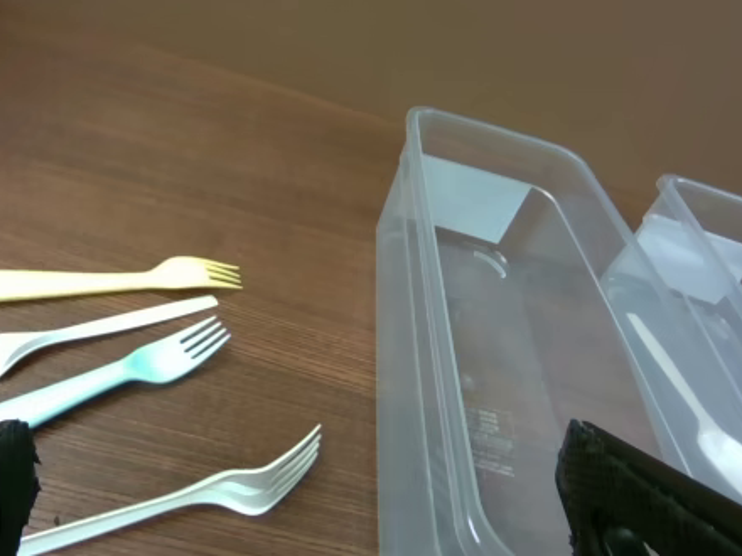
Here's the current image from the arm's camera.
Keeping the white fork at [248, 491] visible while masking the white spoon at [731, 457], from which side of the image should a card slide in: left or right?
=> right
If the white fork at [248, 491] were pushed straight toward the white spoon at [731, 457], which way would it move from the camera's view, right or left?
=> right
